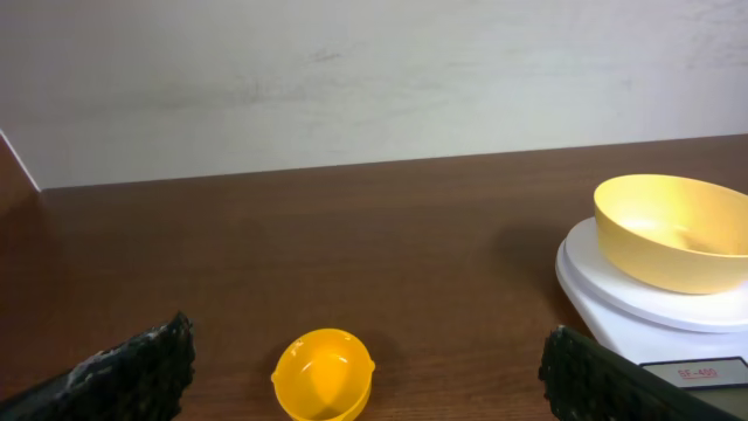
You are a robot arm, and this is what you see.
[request] which direction should the gripper slide sideways so it gets farther from the bowl located at (671, 220)?
[reply] left
[request] Would 30 cm of travel straight ahead put the fingertips short of the scale located at (676, 332)?
[reply] no
[request] Which lateral direction should the end effector move to line up with the scale located at (676, 332)?
[reply] right
[request] With the bowl located at (671, 220) as the fixed target, is the scale located at (676, 332) moved down or up in the image?
[reply] up
